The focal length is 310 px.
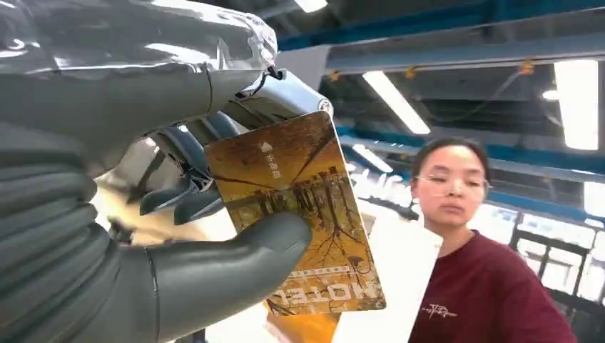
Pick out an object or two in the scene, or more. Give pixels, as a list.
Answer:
- card (329, 229)

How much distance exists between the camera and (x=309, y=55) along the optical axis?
0.581m
